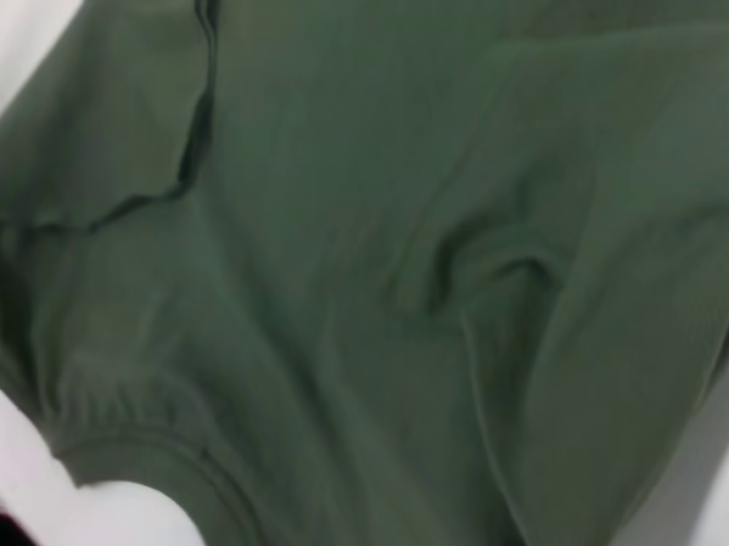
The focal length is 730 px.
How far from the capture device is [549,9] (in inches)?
11.02

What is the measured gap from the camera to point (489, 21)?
0.962ft

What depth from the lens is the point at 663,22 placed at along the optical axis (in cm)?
25.3

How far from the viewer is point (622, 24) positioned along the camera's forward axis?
262 millimetres

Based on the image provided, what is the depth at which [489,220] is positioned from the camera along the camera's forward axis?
0.871 ft

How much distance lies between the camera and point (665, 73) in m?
0.248

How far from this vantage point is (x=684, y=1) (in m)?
0.250

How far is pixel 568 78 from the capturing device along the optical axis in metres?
0.266

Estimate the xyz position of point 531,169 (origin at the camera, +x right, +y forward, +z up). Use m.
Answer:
(0.059, 0.262, 0.037)

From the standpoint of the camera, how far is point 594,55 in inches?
10.41
